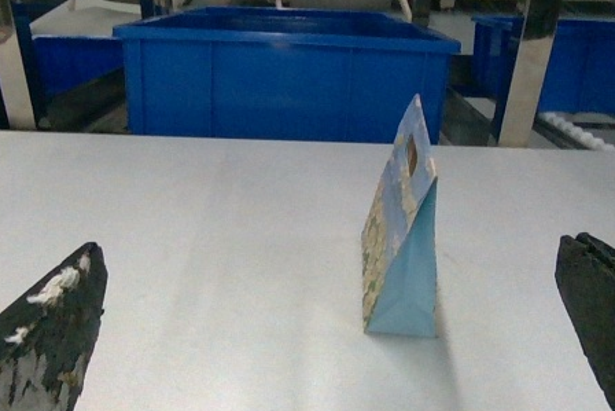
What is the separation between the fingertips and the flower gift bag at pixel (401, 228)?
Around 30.8 cm.

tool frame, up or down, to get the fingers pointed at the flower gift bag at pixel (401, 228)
Down.

